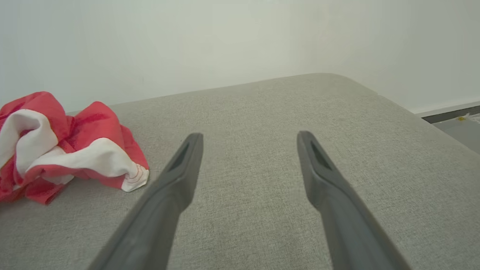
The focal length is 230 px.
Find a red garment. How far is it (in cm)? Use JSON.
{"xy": [21, 152], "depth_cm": 21.3}
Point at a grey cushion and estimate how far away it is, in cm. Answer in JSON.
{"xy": [475, 232], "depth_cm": 19.6}
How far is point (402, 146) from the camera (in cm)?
28.9
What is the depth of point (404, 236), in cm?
19.6
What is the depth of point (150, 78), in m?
0.640
